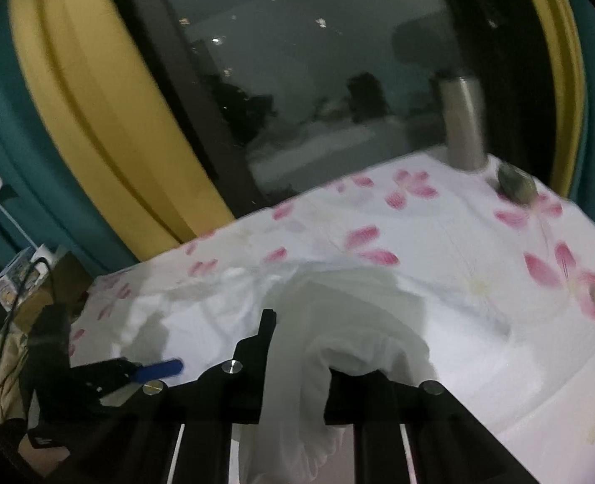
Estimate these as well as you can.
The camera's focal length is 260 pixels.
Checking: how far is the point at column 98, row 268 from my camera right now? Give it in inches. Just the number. 20.7
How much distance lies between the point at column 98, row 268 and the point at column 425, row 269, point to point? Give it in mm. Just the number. 717
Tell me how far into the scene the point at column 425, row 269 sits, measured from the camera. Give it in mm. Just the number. 226
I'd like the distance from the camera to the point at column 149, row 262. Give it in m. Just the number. 0.515
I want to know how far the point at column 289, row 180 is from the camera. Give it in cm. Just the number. 61.6
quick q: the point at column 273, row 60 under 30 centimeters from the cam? No.
